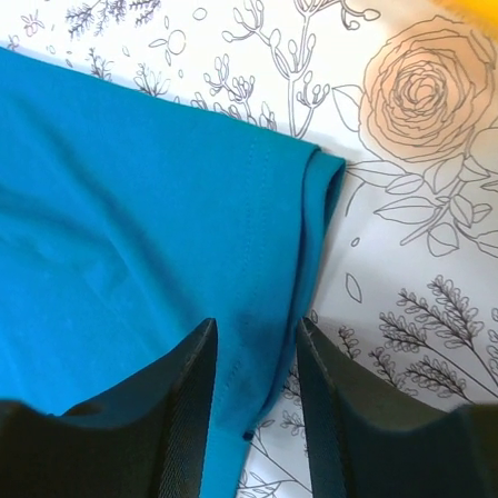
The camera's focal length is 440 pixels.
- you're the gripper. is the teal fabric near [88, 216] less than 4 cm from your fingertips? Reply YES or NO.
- NO
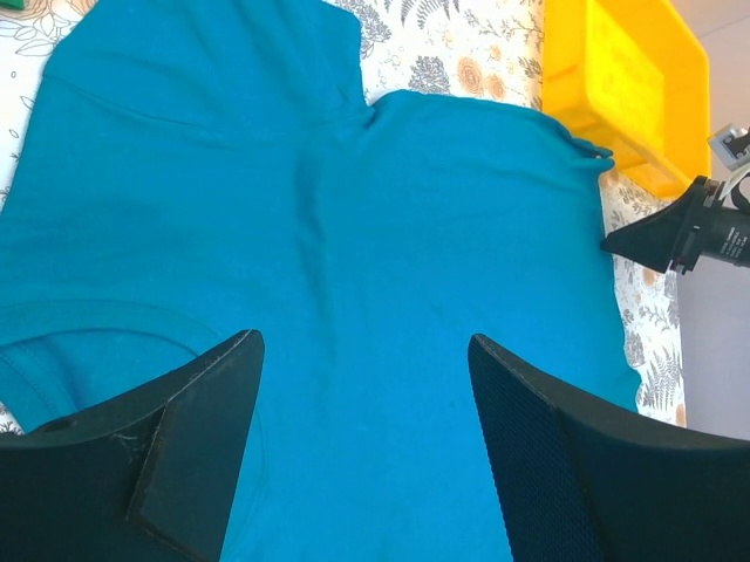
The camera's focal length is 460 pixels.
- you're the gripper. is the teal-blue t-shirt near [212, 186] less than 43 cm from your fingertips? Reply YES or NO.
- YES
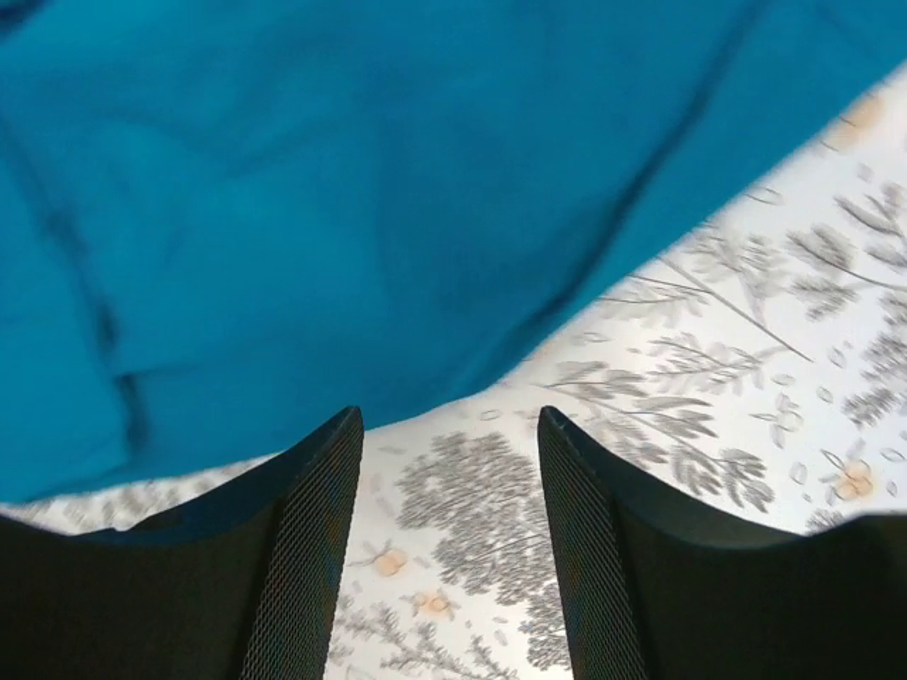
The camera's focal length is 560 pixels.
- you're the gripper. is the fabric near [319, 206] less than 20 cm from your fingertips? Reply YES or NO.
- YES
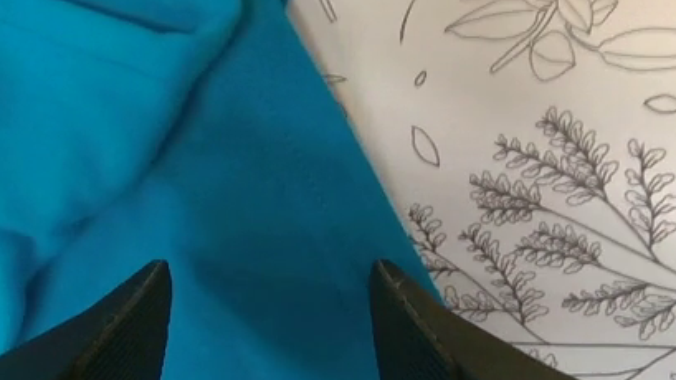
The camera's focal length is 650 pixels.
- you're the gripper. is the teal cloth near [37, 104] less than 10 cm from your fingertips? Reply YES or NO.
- YES
